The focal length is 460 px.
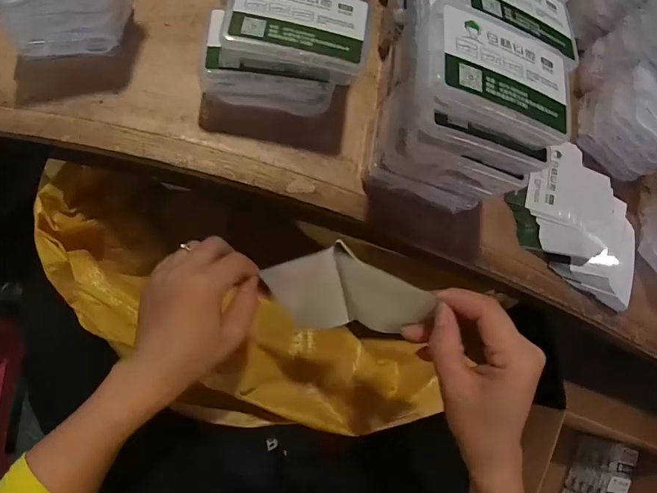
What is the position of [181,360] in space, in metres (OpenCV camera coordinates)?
(-0.088, 0.067, 0.256)

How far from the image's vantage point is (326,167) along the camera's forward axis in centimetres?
31.9

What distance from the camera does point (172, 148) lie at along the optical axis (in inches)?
11.39

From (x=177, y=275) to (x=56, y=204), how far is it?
5.83 inches

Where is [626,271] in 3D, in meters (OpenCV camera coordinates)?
(0.282, 0.006, 0.362)

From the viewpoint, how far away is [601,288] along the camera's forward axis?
0.36m

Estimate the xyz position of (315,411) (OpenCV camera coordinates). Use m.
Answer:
(-0.011, 0.161, 0.425)

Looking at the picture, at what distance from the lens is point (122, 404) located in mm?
246

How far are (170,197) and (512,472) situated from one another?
53.0cm

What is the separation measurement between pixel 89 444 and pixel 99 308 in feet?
0.47

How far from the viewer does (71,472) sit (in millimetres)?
224

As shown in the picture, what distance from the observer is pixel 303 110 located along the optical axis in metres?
0.30

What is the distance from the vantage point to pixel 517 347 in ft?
0.75

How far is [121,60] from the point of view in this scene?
0.29m

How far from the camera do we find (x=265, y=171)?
1.003 ft
